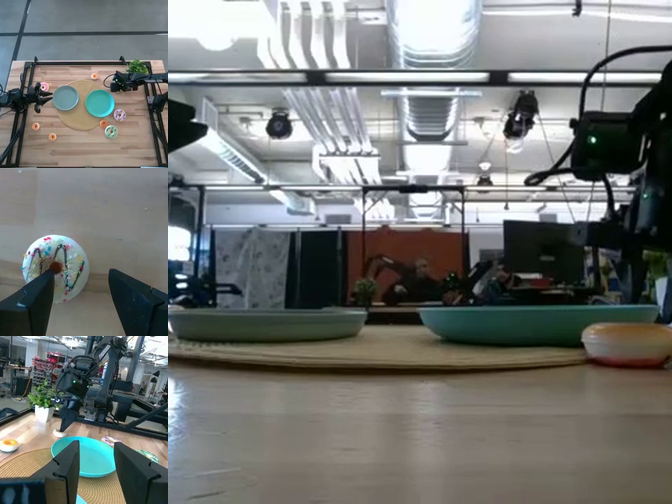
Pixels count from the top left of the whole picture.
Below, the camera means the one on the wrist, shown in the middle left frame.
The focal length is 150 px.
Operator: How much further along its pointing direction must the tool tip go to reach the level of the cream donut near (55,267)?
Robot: about 0.7 centimeters
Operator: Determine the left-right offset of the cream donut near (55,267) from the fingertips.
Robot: 2.1 centimeters to the left
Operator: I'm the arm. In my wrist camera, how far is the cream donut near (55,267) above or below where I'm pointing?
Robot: 0.5 centimeters up
